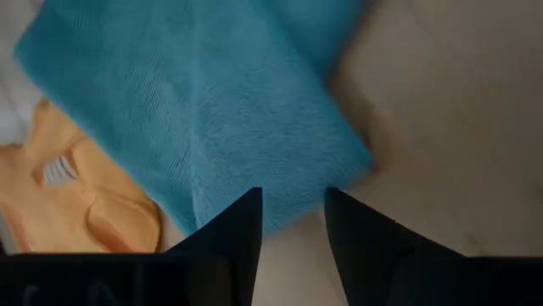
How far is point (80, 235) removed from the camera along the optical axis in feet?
0.738

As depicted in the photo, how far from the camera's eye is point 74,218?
0.230 m

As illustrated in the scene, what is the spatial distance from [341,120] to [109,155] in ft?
0.529

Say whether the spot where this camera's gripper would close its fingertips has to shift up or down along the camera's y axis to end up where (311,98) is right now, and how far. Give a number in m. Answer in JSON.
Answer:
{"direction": "up", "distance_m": 0.045}

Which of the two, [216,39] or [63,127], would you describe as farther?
[63,127]

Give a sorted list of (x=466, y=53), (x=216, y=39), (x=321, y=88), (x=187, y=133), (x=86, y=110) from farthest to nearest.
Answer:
(x=86, y=110), (x=187, y=133), (x=216, y=39), (x=321, y=88), (x=466, y=53)

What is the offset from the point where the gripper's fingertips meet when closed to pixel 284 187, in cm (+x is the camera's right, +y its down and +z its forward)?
(-0.5, -0.3, 2.6)

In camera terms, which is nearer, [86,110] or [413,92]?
[413,92]

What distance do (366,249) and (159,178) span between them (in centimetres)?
14.7

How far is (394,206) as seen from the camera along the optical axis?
0.115 meters

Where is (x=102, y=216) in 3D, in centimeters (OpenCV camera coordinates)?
(-12.9, 4.6, 20.5)

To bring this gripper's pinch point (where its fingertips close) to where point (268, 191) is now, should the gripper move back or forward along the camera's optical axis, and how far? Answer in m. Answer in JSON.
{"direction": "forward", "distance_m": 0.030}

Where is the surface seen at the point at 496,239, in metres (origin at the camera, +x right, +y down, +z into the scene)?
(0.081, 0.030, 0.098)

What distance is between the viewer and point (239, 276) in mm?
64

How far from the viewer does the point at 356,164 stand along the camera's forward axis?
0.386ft

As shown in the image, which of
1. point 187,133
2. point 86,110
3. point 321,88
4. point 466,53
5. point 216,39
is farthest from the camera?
point 86,110

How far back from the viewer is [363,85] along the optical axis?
113mm

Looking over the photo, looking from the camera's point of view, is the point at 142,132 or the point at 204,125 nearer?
the point at 204,125

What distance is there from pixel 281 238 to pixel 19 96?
0.334m

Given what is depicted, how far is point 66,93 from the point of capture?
190 millimetres

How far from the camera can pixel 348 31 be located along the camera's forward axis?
4.44 inches

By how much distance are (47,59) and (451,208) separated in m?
0.256

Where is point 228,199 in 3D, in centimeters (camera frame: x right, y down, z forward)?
(-2.5, 2.4, 15.1)

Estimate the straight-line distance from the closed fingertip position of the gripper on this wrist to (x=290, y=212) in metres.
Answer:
0.028

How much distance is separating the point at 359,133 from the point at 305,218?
0.164ft

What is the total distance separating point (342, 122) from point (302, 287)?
89mm

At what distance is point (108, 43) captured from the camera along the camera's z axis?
18.3cm
